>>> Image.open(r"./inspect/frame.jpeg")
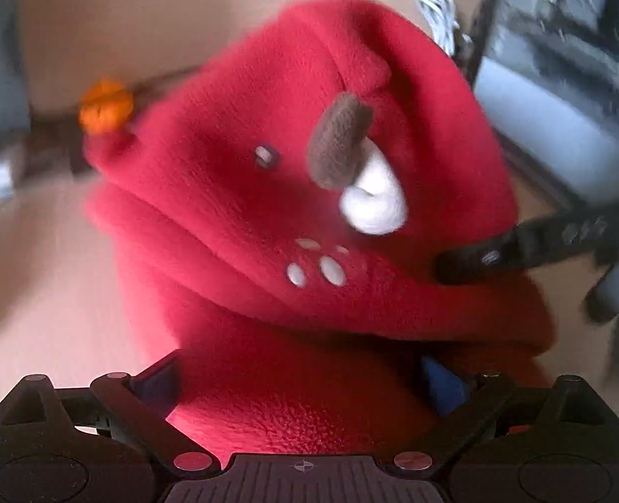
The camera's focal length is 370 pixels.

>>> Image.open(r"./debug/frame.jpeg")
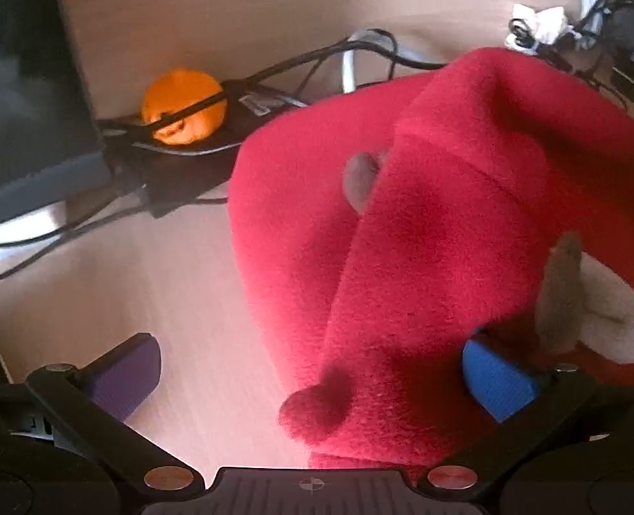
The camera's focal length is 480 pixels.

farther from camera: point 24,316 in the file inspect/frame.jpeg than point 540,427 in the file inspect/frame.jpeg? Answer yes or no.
yes

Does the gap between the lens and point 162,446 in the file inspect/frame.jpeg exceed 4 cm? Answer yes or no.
yes

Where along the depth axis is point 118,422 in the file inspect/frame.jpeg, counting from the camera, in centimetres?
7.1 cm

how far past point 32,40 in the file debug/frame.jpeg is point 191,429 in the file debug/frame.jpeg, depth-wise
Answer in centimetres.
7.2 cm

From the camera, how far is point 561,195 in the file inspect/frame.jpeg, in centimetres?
38.4 cm

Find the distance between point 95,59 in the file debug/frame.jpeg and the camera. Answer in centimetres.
27.7 cm

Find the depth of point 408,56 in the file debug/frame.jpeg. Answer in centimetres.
39.1 cm

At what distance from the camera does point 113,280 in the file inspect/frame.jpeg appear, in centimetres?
23.9 cm

